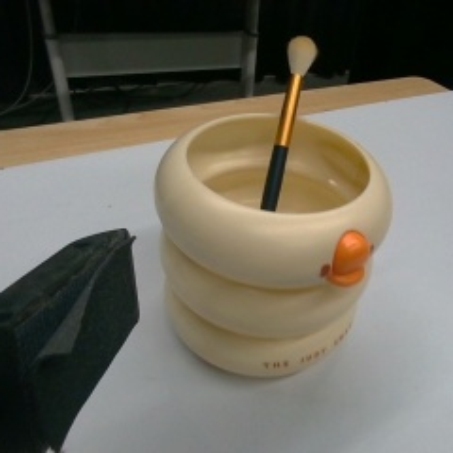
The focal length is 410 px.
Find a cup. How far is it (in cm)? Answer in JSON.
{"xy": [268, 268], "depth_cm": 14.7}
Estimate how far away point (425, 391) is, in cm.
21.1
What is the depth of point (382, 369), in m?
0.217
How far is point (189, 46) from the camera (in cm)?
163.3
